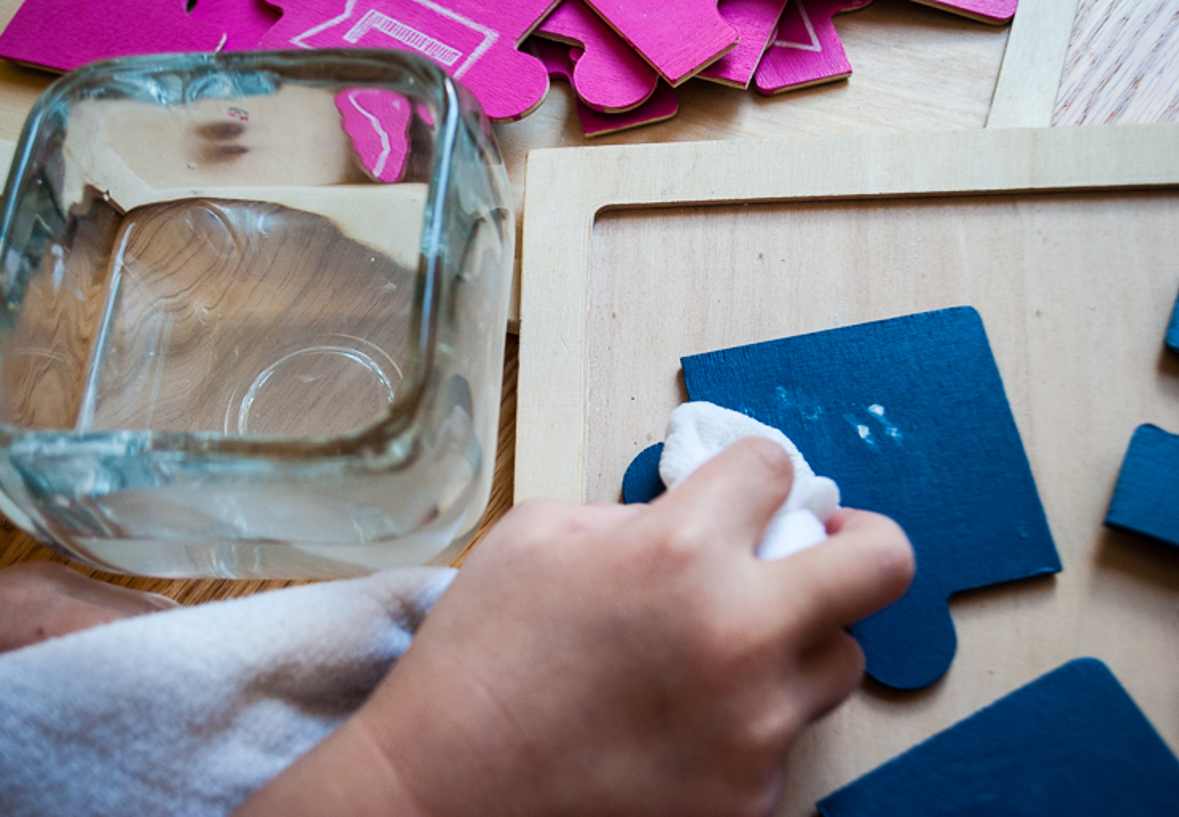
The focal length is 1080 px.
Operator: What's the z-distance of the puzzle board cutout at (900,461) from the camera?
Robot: 30 centimetres
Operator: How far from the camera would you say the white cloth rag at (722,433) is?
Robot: 29 centimetres
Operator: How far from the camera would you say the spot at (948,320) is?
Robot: 31 centimetres
